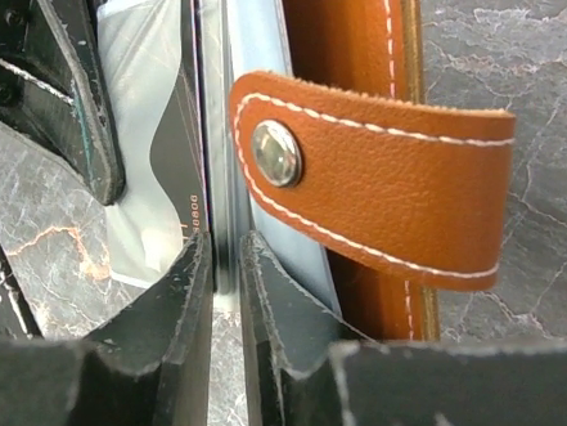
The additional distance from the camera to point (x=224, y=162), beyond point (x=413, y=277), is 7 cm.
From the viewpoint of this photo, point (x=347, y=251) is 8 cm away.
As the crow flies, point (x=311, y=287) to point (x=34, y=27) is 16 cm.
The estimated depth of point (x=311, y=287) from the camera is 11 cm.
